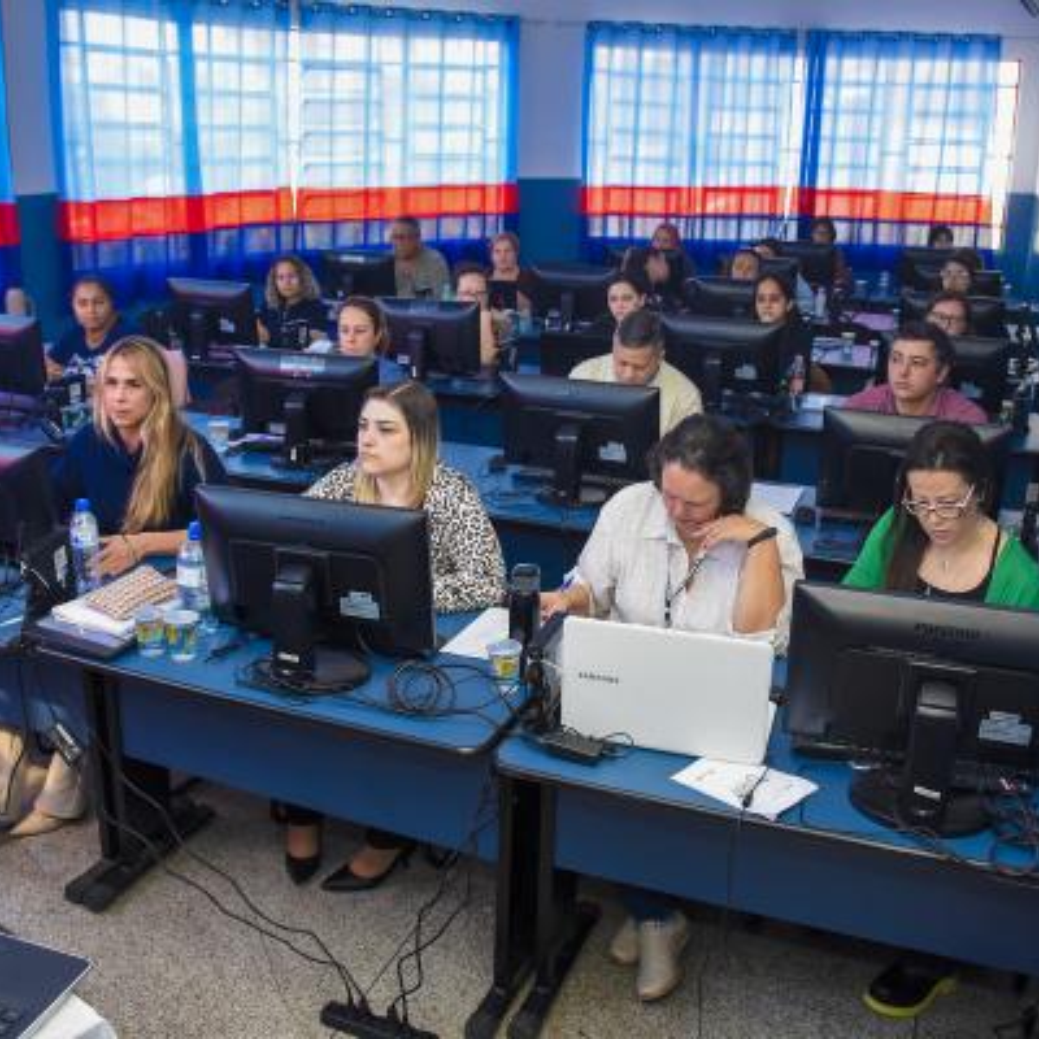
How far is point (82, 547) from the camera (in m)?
3.21
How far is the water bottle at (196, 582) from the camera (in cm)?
302.9
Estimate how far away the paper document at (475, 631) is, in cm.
294.6
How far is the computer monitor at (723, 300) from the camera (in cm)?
631.6
